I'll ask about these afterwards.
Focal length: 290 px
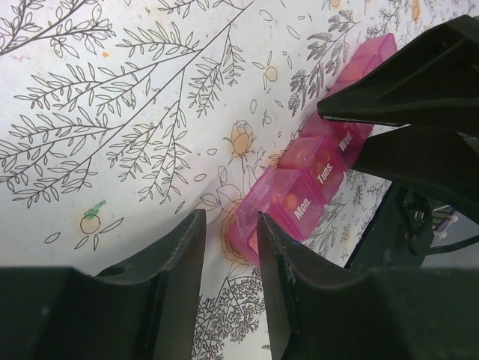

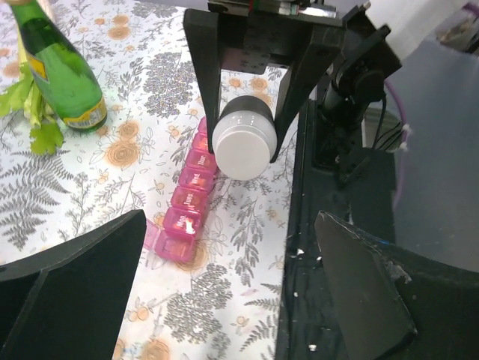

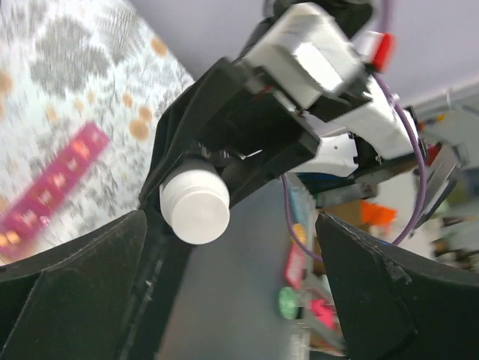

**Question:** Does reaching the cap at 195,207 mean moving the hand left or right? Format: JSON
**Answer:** {"answer": "left"}

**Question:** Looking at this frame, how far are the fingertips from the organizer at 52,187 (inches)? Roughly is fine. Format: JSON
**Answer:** {"answer_in": 12}

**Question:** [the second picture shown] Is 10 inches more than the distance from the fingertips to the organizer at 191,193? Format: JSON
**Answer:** {"answer": true}

